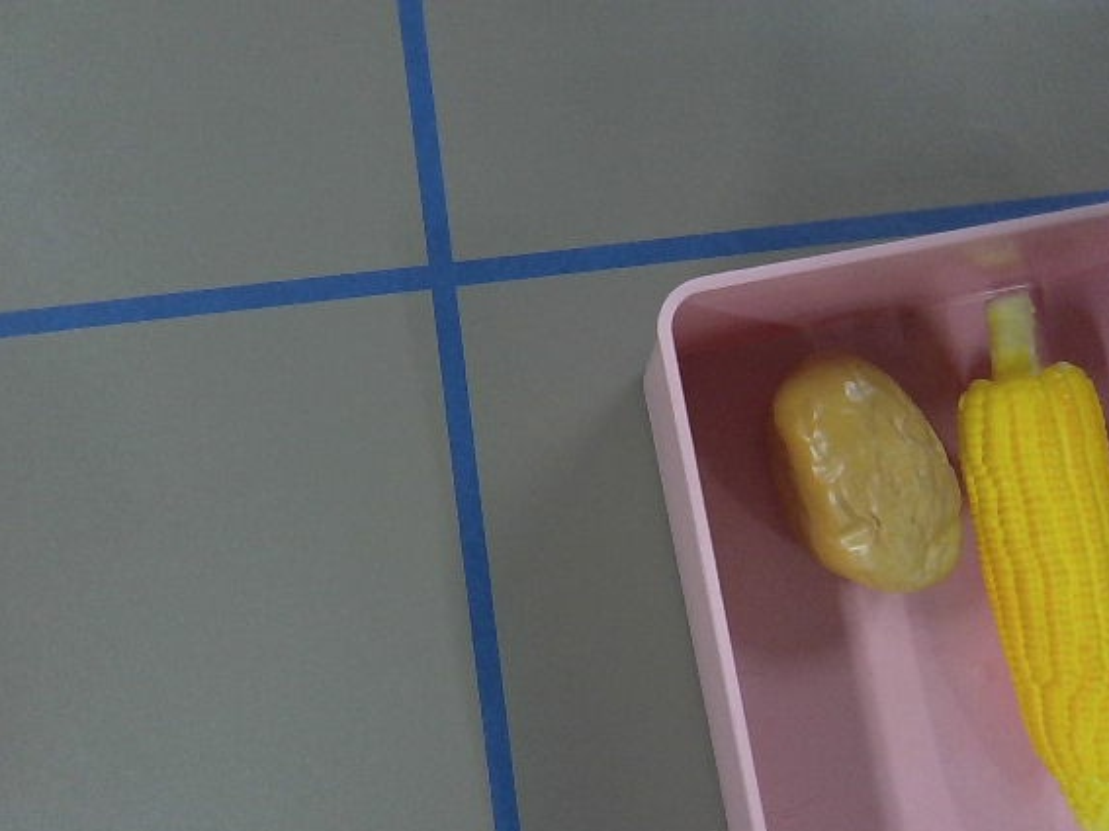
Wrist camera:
width across the brown potato at (865,474): 2 in
the brown potato at (865,474) z distance from camera: 13 in
est. length of the brown potato at (865,474): 4 in
